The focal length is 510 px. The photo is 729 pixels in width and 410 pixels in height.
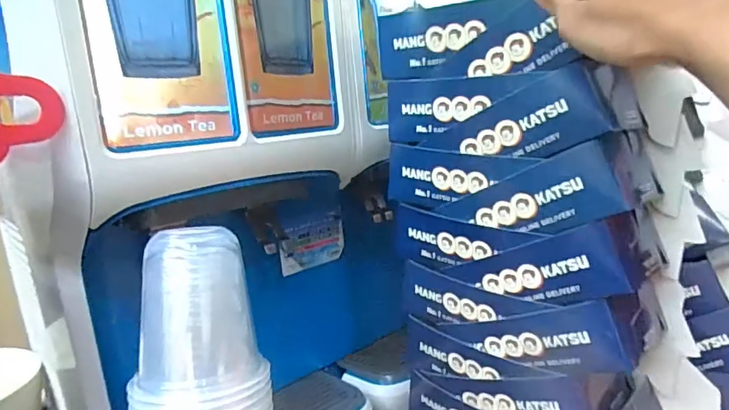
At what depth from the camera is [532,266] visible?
42.4cm

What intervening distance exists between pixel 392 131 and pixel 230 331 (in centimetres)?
24.9

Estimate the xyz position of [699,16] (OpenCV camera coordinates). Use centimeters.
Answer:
(15.5, -8.7, 23.4)

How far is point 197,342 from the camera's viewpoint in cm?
32.8

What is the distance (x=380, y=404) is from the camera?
24.54 inches

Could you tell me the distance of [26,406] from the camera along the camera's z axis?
1.950 ft

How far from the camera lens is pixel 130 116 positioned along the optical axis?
15.60 inches

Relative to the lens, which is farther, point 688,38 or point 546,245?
point 546,245

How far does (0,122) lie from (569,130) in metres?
0.41

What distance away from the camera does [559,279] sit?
0.41 metres

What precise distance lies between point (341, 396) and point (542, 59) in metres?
0.43

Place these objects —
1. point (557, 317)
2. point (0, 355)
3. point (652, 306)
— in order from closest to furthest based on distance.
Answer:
1. point (557, 317)
2. point (652, 306)
3. point (0, 355)

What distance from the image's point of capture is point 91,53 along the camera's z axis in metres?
0.37

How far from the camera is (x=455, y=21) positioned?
42.7 centimetres

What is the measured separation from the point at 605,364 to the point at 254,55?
15.55 inches

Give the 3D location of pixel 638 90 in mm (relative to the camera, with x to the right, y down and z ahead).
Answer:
(242, -101, 447)

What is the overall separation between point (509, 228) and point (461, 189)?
0.180ft

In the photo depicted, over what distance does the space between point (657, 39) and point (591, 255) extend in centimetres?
18.4

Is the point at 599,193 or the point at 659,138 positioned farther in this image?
the point at 659,138

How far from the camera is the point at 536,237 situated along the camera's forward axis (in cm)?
41.8

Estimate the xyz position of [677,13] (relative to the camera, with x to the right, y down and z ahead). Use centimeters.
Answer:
(15.0, -9.2, 24.4)

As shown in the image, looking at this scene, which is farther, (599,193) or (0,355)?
(0,355)

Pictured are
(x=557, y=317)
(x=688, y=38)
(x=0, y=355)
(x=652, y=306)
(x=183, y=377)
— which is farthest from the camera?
(x=0, y=355)
